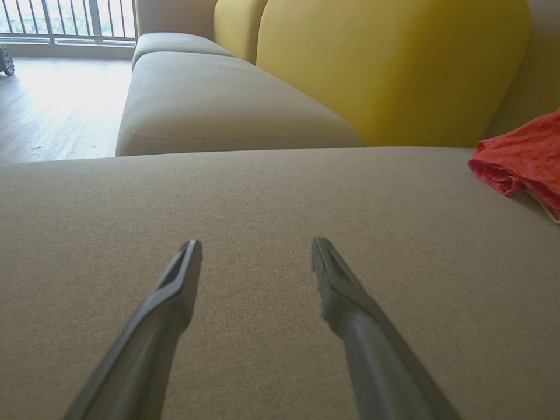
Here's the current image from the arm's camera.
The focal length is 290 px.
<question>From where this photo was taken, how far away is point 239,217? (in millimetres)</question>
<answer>That's 264 millimetres.</answer>
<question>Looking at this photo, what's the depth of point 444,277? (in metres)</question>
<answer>Around 0.239 metres.</answer>
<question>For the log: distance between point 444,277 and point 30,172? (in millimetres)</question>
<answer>Roughly 439 millimetres in a straight line.</answer>
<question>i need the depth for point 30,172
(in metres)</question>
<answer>Somewhere near 0.302 metres.</answer>
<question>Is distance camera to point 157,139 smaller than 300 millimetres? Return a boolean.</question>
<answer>false</answer>
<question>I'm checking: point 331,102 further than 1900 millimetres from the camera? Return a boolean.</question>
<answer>false</answer>
